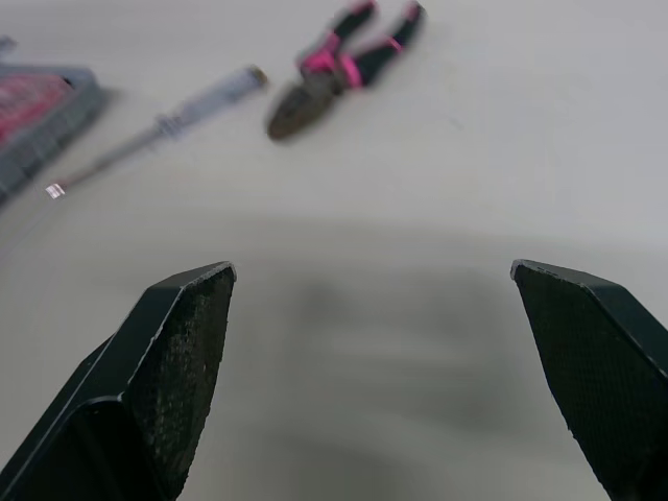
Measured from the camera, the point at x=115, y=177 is 22.5cm away.
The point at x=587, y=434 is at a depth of 7.1cm.
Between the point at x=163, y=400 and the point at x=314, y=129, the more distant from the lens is the point at x=314, y=129.
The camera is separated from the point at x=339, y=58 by 22.7cm.
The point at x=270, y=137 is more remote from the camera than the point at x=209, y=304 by 12.8cm.
